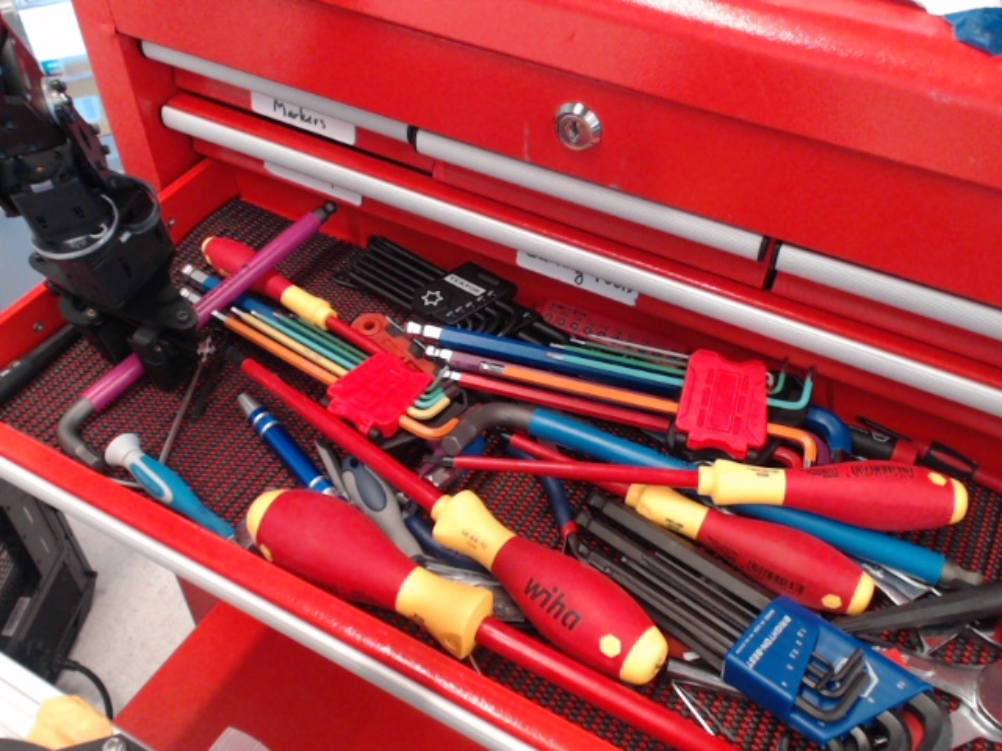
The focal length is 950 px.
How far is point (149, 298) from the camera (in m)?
0.463
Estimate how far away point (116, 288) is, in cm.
45.1
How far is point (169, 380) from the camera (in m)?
0.492
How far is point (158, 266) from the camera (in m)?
0.472
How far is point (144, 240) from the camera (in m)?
0.456
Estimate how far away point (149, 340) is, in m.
0.467
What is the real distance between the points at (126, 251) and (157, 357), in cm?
5.5
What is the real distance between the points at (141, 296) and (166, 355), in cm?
3.2
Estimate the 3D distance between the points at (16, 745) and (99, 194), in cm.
24.9
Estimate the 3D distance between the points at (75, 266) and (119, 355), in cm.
8.9
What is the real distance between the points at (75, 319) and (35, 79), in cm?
15.3
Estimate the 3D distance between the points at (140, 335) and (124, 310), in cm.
1.8
